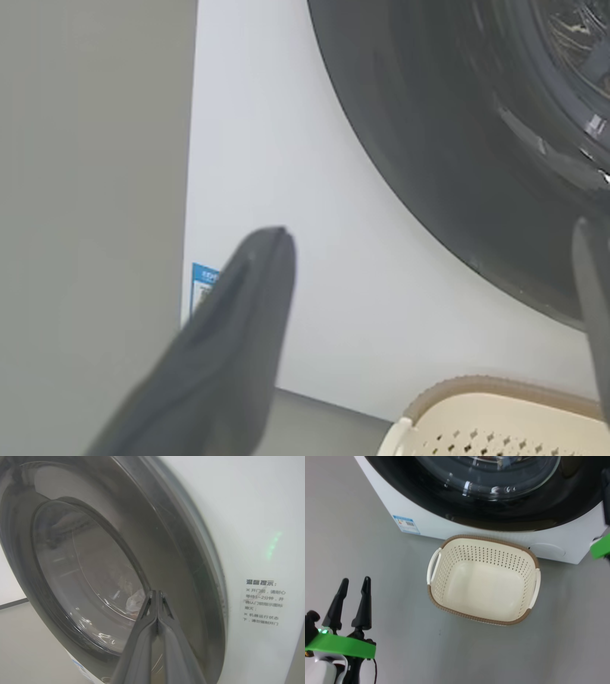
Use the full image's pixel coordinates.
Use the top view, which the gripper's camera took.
Question: Depth to pixel (403, 62), please.
Answer: It's about 35.0 cm away.

Question: How far would I have to move to get from pixel (453, 32) to pixel (373, 56) in a straight line?
Answer: About 4.2 cm.

Question: Is the distance from the camera to pixel (449, 278) smaller than the distance from the camera to pixel (453, 32)? Reply YES or NO.
Answer: NO.

Question: Pixel (75, 158) and pixel (373, 56): which one is nearer to the camera?
Answer: Pixel (373, 56) is in front.

Question: Tell me the distance from the camera to pixel (428, 154).
Answer: Maybe 37.7 cm.

